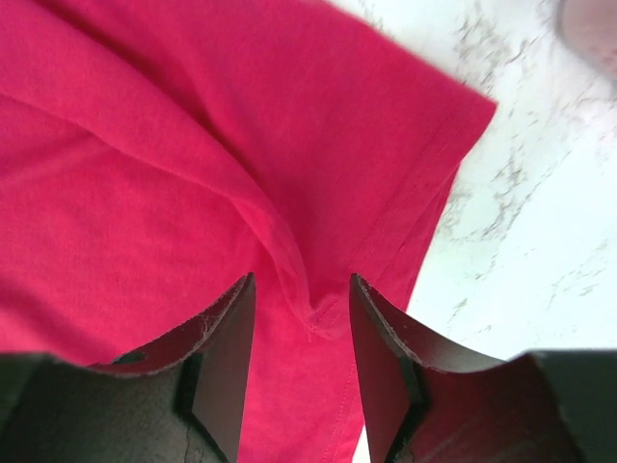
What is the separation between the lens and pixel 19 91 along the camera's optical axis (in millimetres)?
151

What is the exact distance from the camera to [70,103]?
0.510 feet

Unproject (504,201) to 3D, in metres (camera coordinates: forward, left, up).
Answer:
(0.225, -0.119, 0.019)

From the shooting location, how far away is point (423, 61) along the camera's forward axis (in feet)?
0.613

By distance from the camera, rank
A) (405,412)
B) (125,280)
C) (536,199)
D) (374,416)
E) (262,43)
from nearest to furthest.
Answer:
(405,412) < (374,416) < (262,43) < (125,280) < (536,199)

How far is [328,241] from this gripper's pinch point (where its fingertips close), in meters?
0.059

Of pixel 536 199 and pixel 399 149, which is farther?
pixel 536 199

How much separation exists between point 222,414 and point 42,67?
0.496 ft

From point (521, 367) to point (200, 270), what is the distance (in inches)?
6.98

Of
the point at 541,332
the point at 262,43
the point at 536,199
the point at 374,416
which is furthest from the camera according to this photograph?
the point at 541,332

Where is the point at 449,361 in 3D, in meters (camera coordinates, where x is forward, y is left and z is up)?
(0.068, -0.026, -0.023)

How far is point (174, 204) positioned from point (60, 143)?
54 mm

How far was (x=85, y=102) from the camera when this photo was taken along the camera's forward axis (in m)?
0.156

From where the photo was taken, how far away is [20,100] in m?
0.153

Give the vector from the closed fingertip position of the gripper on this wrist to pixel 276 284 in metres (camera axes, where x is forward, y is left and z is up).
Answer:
(0.059, 0.015, -0.008)

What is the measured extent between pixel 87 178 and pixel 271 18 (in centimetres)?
10.9

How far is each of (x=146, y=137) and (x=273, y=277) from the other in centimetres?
9.4

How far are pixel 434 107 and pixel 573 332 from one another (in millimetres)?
204

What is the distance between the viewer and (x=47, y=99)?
154 millimetres

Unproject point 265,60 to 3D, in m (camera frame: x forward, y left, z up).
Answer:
(0.168, 0.018, 0.077)

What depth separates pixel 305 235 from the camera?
0.200 meters

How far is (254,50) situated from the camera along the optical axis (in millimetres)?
166

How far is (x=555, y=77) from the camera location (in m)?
0.207

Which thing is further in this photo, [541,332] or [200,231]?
[541,332]

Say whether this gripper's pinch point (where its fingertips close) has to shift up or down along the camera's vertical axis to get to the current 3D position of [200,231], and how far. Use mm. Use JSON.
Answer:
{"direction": "up", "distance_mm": 21}

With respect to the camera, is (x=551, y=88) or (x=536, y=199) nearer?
(x=551, y=88)

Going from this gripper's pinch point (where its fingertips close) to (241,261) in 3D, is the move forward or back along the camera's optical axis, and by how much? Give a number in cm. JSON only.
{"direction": "forward", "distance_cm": 5.1}
